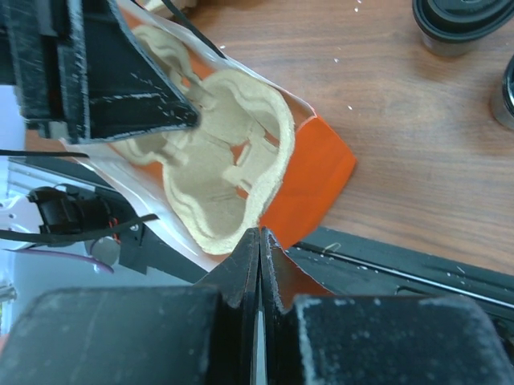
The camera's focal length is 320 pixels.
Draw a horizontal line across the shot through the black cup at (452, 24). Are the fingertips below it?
yes

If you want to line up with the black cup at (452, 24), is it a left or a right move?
right

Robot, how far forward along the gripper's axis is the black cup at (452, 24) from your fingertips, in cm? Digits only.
20.8

